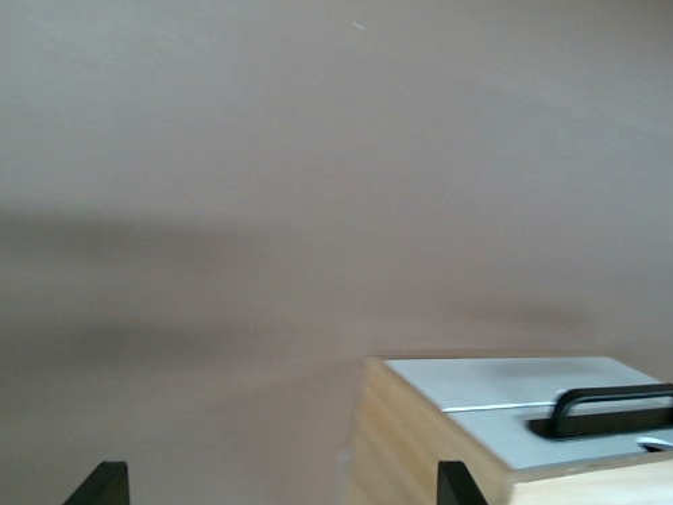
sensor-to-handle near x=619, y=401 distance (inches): 17
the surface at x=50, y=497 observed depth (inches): 16
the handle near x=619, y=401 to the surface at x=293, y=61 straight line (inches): 15
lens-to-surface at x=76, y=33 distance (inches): 14
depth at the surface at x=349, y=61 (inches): 17
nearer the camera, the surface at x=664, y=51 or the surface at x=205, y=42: surface at x=205, y=42
